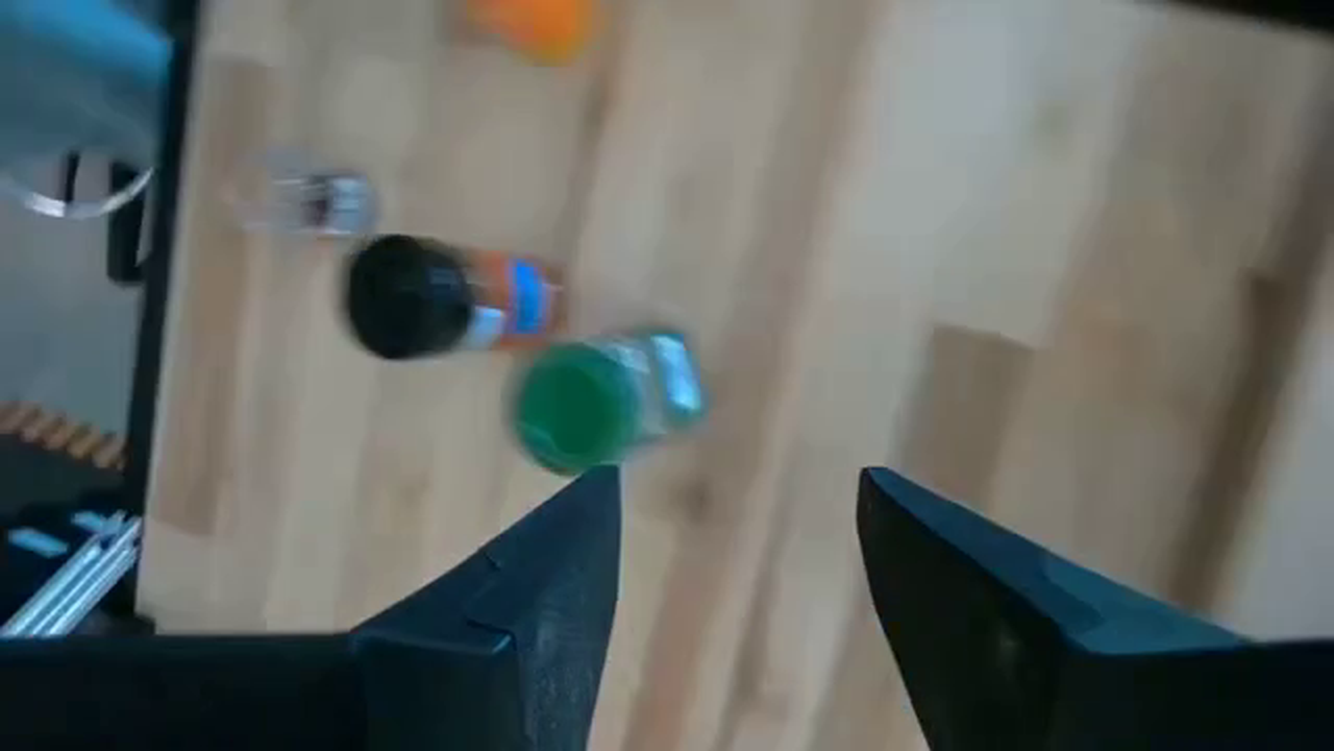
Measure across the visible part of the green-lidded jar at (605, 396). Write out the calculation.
Actual span ~ 4.2 cm
Endpoints: (595, 338), (617, 464)
Span in pixels = sqrt((617 - 595)**2 + (464 - 338)**2) = 128 px
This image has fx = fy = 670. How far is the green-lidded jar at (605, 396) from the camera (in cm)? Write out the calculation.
Depth = focal length * actual span / span in pixels = 670 * 4.2 / 128 = 22.0 cm
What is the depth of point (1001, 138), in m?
0.277
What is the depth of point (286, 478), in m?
0.381
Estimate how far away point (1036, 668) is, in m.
0.060
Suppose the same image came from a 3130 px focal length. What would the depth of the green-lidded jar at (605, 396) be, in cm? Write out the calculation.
Depth = focal length * actual span / span in pixels = 3130 * 4.2 / 128 = 102.7 cm
